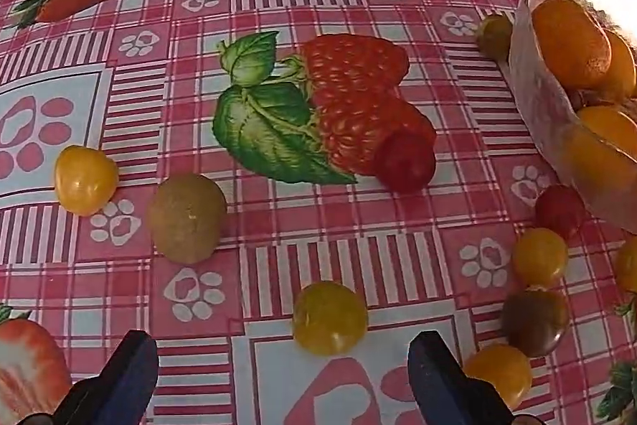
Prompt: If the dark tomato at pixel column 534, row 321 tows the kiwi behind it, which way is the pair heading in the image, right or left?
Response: Right

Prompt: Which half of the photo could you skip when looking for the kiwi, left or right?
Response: Right

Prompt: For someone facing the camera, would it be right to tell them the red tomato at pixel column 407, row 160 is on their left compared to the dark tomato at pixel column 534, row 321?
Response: No

